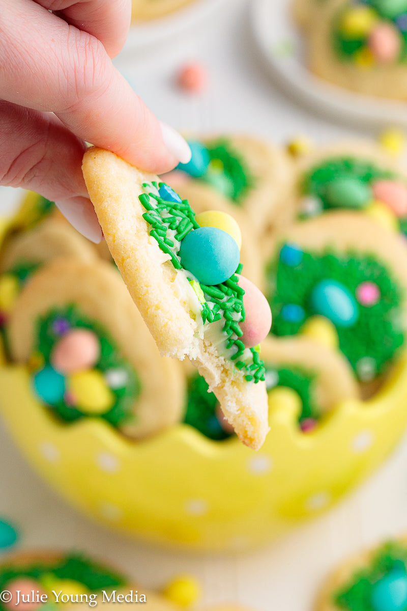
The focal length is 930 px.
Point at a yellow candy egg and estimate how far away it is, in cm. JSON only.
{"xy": [90, 391], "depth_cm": 30.6}
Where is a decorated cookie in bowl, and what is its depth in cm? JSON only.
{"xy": [92, 351], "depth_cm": 30.6}
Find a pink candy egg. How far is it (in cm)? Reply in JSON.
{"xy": [254, 314], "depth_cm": 19.2}
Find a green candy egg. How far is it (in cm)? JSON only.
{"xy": [348, 193], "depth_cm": 35.3}
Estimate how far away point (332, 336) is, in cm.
32.6
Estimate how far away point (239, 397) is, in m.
0.20
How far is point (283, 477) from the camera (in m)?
0.31
